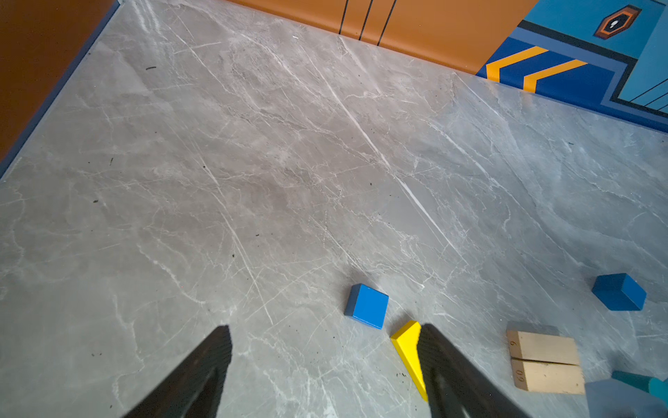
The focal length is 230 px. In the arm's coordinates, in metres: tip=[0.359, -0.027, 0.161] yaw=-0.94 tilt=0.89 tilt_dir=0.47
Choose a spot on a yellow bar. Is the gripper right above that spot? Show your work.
Yellow bar: pixel (406, 347)
Where the gripper would land: (292, 324)
Gap right in the picture ≈ 0.110 m
Gap up in the picture ≈ -0.019 m
Picture right, in the arm's axes = (cos(yaw), sin(yaw)) = (cos(-0.94), sin(-0.94)) = (0.590, -0.808)
Picture up, in the arm's axes = (-sin(yaw), cos(yaw)) = (0.808, 0.590)
Move = gap right * picture right + gap up * picture up = 0.110 * (0.590, -0.808) + (-0.019) * (0.808, 0.590) = (0.050, -0.100) m
Target = tip + move = (0.359, -0.027) + (0.050, -0.100) = (0.409, -0.127) m
Distance to move = sqrt(0.050^2 + (-0.100)^2) = 0.112 m
Lined up (within 0.02 m)? 0.112 >= 0.02, so no
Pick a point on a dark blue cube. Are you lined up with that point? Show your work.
Dark blue cube: pixel (367, 305)
Where the gripper would land: (292, 324)
Gap right in the picture ≈ 0.067 m
Gap up in the picture ≈ 0.015 m
Picture right, in the arm's axes = (cos(yaw), sin(yaw)) = (cos(-0.94), sin(-0.94)) = (0.590, -0.808)
Picture up, in the arm's axes = (-sin(yaw), cos(yaw)) = (0.808, 0.590)
Move = gap right * picture right + gap up * picture up = 0.067 * (0.590, -0.808) + 0.015 * (0.808, 0.590) = (0.052, -0.045) m
Target = tip + move = (0.359, -0.027) + (0.052, -0.045) = (0.411, -0.072) m
Distance to move = sqrt(0.052^2 + (-0.045)^2) = 0.069 m
Lined up (within 0.02 m)? 0.069 >= 0.02, so no
